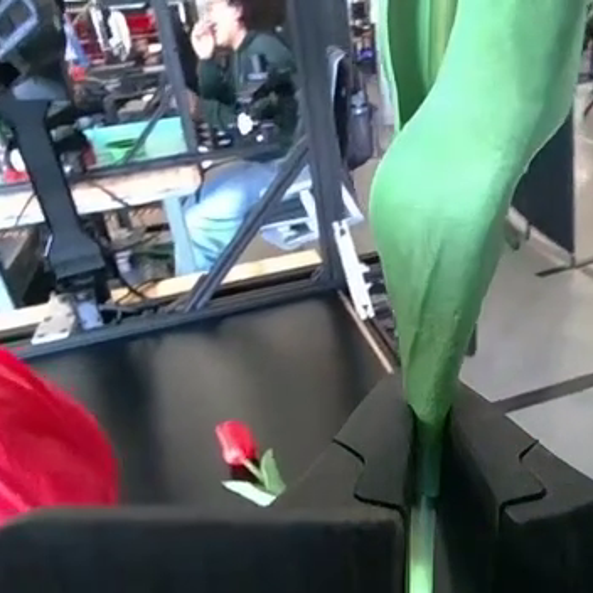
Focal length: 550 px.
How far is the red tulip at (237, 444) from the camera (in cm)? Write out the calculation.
Actual size ≈ 4.5 cm
Opposite edges: (231, 421), (243, 465)
Size in the image = √((243 − 231)² + (465 − 421)²) = 46 px
Distance = focal length × actual size / size in the image = 550 × 4.5 / 46 = 53.8 cm
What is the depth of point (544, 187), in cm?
296.4
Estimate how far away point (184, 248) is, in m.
1.926
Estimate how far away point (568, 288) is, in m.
2.645
